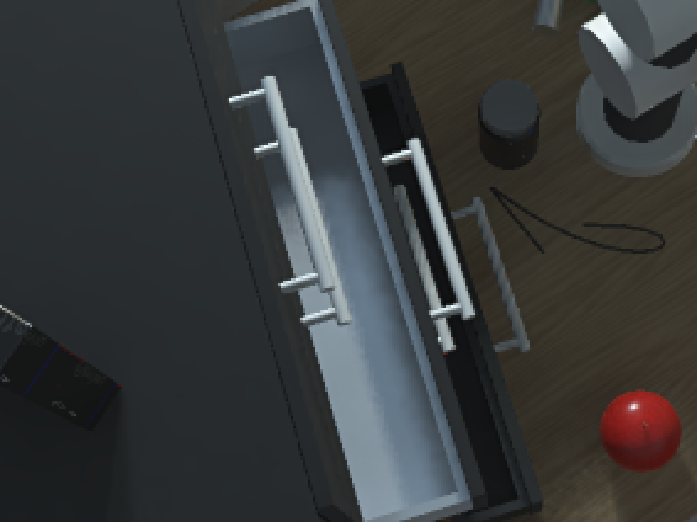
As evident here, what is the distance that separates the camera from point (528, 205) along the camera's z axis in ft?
4.751

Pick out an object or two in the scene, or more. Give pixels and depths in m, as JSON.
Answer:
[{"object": "jar", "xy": [508, 124], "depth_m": 1.357}]

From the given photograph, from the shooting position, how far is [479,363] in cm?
132.5

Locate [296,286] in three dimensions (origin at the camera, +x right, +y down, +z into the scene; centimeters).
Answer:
(-3.4, 1.7, 95.5)

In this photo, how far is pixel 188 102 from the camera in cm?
94.2

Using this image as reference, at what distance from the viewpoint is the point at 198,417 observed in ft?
2.906

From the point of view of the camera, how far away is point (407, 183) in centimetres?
145.8

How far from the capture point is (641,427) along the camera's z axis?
4.289 feet

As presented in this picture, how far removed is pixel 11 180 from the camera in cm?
94.1

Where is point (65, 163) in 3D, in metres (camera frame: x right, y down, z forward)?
(-0.186, -0.064, 0.940)

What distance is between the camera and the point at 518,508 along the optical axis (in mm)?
1287
